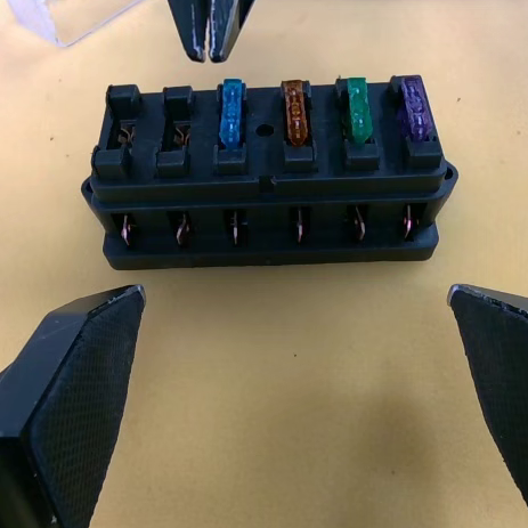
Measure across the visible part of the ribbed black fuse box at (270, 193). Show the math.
Actual size: about 4.9 cm
Edges: (267, 88), (272, 263)
Apparent size = sqrt((272 - 267)^2 + (263 - 88)^2) = 175 px
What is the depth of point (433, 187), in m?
0.113
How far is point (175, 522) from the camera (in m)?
0.097
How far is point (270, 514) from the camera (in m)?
0.097
